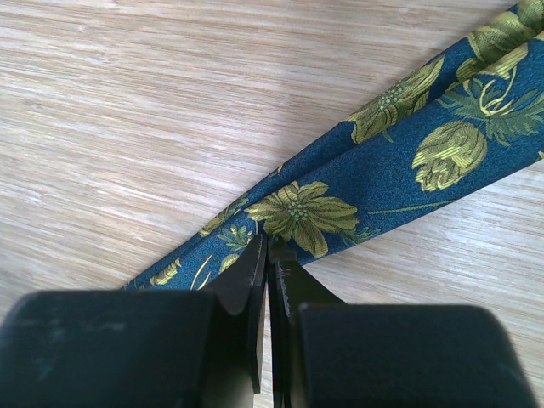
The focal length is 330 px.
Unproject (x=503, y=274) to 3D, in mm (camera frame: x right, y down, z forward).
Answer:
(91, 28, 130)

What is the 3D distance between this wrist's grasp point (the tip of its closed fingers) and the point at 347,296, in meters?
0.044

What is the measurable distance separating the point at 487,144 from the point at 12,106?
22.1 cm

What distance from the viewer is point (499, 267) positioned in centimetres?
12.9

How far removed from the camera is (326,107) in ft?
0.426

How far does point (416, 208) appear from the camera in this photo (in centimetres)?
11.9

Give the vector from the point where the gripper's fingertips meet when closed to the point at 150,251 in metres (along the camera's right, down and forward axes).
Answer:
(-0.064, 0.008, 0.030)

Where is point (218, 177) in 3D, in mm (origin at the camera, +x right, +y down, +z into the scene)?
(-25, -12, 153)

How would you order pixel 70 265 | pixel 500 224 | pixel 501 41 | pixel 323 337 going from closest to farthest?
pixel 323 337 < pixel 501 41 < pixel 500 224 < pixel 70 265

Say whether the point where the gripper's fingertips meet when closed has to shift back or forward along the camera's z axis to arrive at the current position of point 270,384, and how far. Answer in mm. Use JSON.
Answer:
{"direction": "forward", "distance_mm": 35}

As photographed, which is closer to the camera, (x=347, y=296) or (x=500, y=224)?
(x=500, y=224)

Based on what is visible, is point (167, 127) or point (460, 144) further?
point (167, 127)

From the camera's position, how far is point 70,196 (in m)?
0.183

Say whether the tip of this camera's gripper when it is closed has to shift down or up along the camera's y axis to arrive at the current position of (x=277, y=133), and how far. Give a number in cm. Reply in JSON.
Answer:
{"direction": "up", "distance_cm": 4.7}

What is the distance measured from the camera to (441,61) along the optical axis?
0.110m

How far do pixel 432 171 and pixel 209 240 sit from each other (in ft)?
0.319

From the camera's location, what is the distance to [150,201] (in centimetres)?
16.9

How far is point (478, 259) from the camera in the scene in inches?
5.15

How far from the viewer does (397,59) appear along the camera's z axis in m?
0.118

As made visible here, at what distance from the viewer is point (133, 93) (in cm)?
15.2

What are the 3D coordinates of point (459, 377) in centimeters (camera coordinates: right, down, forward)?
(1.7, 1.6, 3.0)

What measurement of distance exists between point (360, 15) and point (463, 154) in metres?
0.060

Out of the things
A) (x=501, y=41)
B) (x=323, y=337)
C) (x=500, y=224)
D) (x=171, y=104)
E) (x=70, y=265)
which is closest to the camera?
(x=323, y=337)

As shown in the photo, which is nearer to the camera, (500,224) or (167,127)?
(500,224)

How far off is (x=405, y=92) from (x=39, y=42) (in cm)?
16.9

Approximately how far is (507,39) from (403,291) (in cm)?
10.0

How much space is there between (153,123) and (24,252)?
0.136 m
